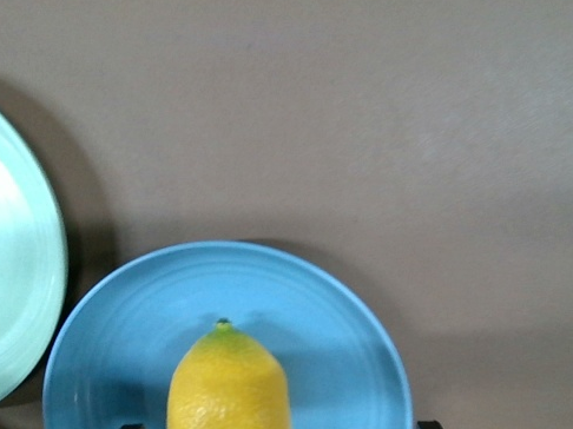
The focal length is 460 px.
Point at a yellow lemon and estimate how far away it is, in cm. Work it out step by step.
Location: (229, 415)
Opposite edges: (166, 414), (290, 414)
Size in pixels = 290 - 166 = 124 px
Real size ≈ 5.7 cm
Distance = focal length * real size / size in pixels = 460 * 5.7 / 124 = 21.1 cm
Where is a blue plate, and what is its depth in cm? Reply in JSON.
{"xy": [334, 355], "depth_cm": 24.6}
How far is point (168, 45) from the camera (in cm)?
23.6
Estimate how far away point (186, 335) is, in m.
0.250
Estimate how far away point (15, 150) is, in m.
0.228
